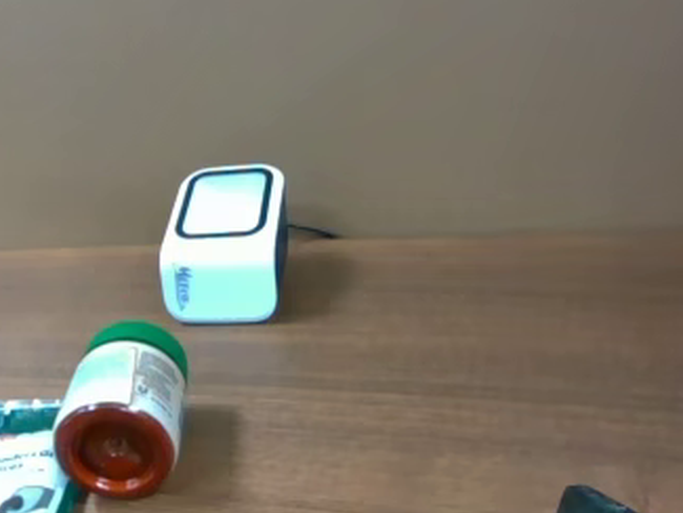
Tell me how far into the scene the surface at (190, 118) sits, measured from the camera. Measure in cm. Its depth is about 60.7 cm.
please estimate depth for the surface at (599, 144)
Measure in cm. The camera is 58.3 cm from the surface at (599, 144).
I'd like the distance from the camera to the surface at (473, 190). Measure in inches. I'd estimate 24.0 in.
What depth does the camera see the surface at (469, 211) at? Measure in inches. Estimated at 24.4 in.
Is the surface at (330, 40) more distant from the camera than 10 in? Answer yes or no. yes
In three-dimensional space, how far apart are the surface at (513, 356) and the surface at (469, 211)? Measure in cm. The distance is about 19.6 cm.
